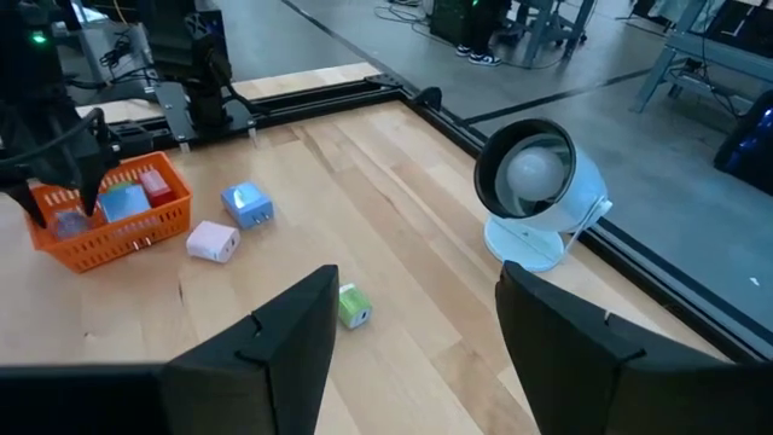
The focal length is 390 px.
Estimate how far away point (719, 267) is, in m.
1.757
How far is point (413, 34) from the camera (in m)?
3.700
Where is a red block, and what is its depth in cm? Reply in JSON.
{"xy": [160, 193], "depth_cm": 47.2}
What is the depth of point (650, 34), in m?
4.402
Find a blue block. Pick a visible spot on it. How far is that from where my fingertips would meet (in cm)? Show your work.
Where the fingertips would meet: pixel (422, 281), depth ~ 10.9 cm
Blue block: pixel (248, 204), depth ~ 49.5 cm
Forward = object depth - fingertip depth = 49.5 - 10.9 = 38.6 cm
Right of the fingertips ~ -18.3 cm
Down from the fingertips ~ -3.0 cm
Straight-line distance = sqrt(forward**2 + right**2 + down**2) = sqrt(38.6**2 + (-18.3)**2 + (-3.0)**2) = 42.8 cm
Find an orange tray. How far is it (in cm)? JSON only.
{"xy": [111, 241], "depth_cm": 41.9}
